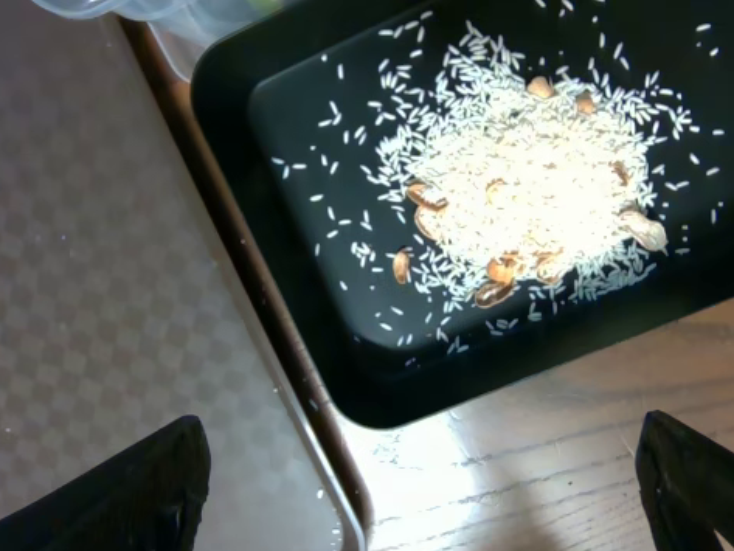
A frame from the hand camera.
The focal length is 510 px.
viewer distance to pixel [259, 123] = 25.7 cm
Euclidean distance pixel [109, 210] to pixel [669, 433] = 27.7 cm
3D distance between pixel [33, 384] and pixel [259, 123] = 19.8 cm
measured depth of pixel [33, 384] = 30.1 cm
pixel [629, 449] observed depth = 26.5 cm
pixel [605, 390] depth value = 26.1 cm
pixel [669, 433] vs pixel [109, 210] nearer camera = pixel [669, 433]
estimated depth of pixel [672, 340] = 25.2 cm
